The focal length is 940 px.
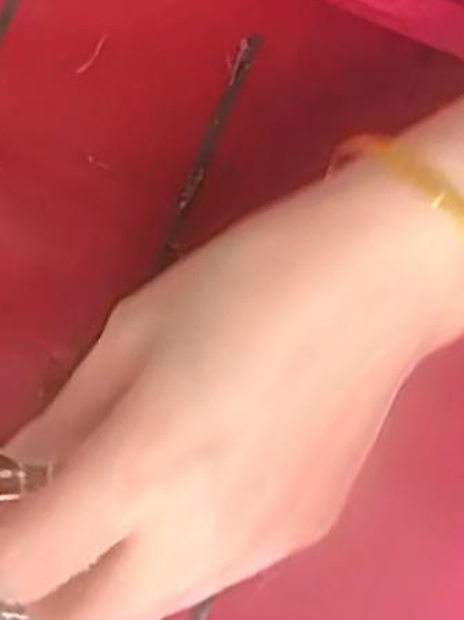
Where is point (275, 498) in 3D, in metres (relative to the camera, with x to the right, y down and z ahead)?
(0.008, 0.038, 0.200)

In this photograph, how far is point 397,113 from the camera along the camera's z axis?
0.30 meters

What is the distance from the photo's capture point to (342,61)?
11.86 inches

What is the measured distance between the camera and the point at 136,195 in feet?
0.92

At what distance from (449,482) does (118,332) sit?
0.383ft

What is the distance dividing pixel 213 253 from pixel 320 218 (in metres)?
0.03

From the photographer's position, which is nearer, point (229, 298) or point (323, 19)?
point (229, 298)

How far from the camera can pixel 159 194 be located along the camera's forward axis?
0.924ft

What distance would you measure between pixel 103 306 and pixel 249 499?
0.313 feet

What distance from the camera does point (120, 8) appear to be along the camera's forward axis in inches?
11.46

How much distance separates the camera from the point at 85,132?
282 millimetres

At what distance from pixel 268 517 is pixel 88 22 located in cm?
16.6

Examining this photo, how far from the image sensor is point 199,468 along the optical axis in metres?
0.19

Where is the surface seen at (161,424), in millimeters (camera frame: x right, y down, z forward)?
(-14, 23, 191)

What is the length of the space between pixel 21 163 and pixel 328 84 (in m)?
0.10

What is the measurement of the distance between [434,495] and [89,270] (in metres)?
0.12

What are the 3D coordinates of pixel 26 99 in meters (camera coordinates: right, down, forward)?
(-0.063, -0.065, 0.280)

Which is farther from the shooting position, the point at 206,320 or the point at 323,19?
the point at 323,19

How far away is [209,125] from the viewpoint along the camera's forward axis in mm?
286

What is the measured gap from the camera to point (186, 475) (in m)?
0.19
